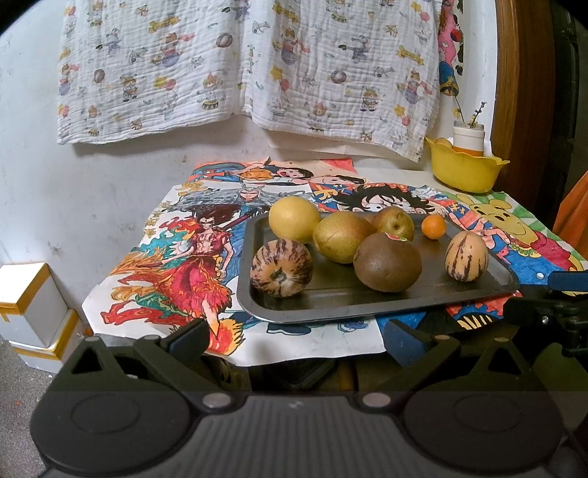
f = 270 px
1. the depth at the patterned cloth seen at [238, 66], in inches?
Approx. 18.7 inches
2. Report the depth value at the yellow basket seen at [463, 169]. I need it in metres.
Approx. 0.497 metres
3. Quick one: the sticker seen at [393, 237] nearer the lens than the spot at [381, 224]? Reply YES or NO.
YES
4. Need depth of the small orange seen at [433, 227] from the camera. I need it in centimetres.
Approx. 32.8 centimetres
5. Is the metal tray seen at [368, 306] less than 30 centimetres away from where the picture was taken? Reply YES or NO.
YES
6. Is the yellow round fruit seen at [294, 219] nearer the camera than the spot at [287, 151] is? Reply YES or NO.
YES
